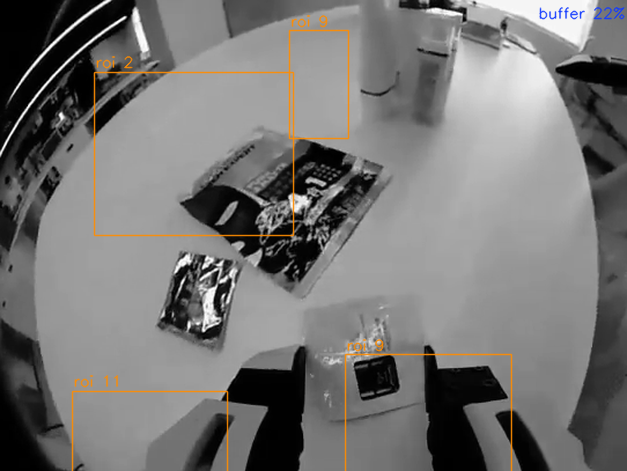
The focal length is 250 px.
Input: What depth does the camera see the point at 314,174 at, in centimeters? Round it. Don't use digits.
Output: nineteen centimetres
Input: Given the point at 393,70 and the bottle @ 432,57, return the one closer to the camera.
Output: the bottle @ 432,57
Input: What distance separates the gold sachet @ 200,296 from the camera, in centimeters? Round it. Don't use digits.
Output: sixteen centimetres
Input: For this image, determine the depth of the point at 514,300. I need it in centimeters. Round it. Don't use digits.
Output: eleven centimetres
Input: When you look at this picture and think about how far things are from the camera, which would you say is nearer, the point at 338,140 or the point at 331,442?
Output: the point at 331,442
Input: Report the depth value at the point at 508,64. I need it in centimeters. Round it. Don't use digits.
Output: thirty-four centimetres
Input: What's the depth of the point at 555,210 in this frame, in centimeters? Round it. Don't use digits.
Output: fourteen centimetres
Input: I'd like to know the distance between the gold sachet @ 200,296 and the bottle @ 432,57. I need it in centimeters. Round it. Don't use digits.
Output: twenty-six centimetres
